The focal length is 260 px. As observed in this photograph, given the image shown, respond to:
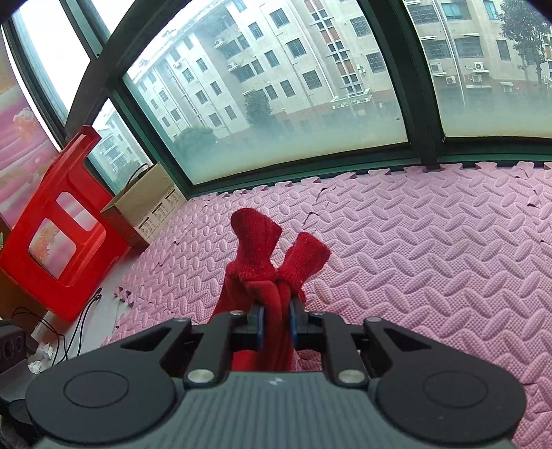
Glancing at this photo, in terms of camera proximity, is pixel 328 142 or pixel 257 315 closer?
pixel 257 315

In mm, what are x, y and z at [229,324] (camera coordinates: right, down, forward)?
(-16, 30, 86)

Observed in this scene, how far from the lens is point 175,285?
371 mm

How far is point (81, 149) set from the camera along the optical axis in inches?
21.03

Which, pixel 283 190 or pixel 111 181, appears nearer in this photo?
pixel 283 190

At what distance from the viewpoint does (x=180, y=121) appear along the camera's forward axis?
524 mm

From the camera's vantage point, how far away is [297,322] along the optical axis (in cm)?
9.8

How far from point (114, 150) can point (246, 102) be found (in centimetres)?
59.6

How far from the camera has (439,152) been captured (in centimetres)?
29.7

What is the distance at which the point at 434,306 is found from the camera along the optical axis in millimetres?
172

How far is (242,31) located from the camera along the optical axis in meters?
0.31

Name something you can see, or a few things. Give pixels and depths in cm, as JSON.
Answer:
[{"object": "cardboard box", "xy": [144, 204], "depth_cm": 55.3}, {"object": "red plastic stool", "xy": [58, 235], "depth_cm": 77.3}, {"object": "garment", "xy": [255, 249], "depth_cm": 13.6}]

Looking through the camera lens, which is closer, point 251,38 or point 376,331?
point 376,331

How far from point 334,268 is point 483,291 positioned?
149 millimetres

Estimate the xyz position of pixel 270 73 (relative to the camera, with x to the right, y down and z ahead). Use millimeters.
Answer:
(-8, -274, 360)

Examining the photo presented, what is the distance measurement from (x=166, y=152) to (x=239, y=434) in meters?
0.68

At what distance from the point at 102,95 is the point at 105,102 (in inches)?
2.04

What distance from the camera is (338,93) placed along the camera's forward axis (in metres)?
0.34
